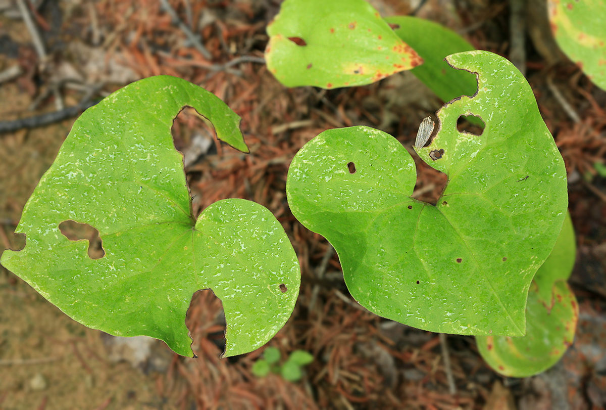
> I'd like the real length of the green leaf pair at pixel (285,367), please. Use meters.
0.021 m.
